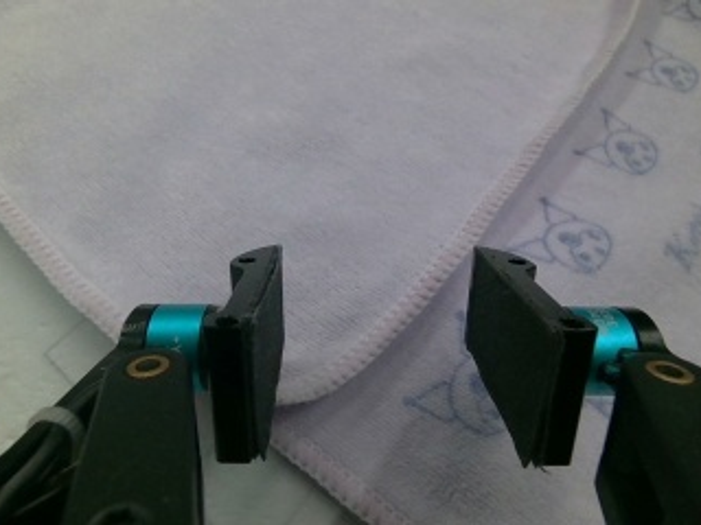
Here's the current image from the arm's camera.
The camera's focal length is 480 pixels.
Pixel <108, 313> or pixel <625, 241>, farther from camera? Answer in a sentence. Comparing how far pixel <108, 313> and pixel <625, 241> are from the camera, the farther is pixel <625, 241>.
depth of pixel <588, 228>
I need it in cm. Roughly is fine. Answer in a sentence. The picture puts pixel <588, 228> at a depth of 15 cm.
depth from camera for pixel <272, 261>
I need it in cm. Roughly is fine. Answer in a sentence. Judging by eye, pixel <272, 261> is 9 cm from the camera.
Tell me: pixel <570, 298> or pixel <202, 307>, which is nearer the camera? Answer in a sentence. Of pixel <202, 307> and pixel <570, 298>, the one nearer the lens is pixel <202, 307>.
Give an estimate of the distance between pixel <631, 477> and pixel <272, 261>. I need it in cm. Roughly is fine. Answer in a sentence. Measured in 3D, the distance from pixel <631, 477> to pixel <272, 261> is 7 cm.
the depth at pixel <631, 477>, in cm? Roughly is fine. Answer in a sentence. Seen from the camera, pixel <631, 477> lies at a depth of 7 cm.
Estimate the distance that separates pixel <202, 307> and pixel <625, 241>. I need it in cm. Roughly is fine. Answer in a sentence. The actual distance between pixel <202, 307> and pixel <625, 241> is close to 13 cm.
